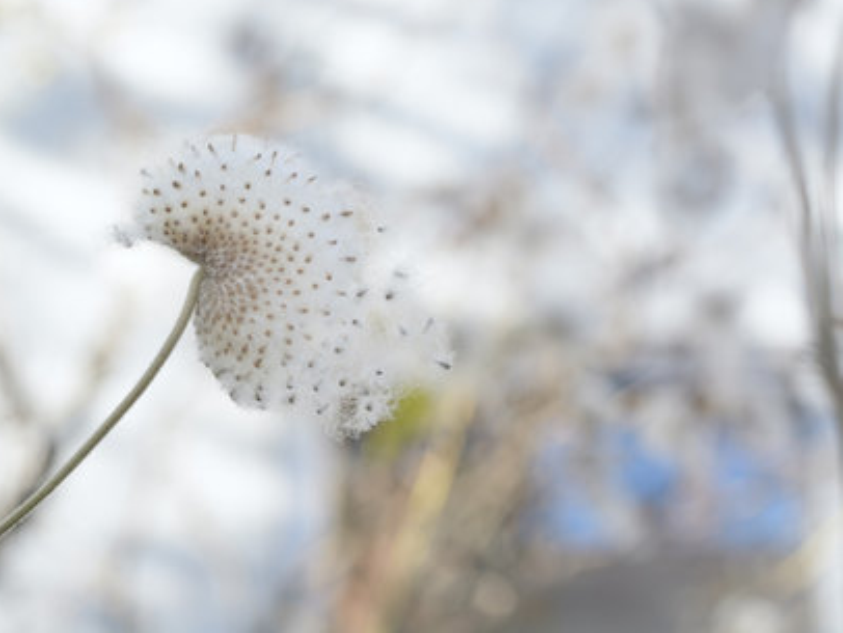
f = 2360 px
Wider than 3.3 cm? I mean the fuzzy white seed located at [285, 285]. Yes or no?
no
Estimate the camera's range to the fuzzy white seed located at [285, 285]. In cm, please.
23.4 cm
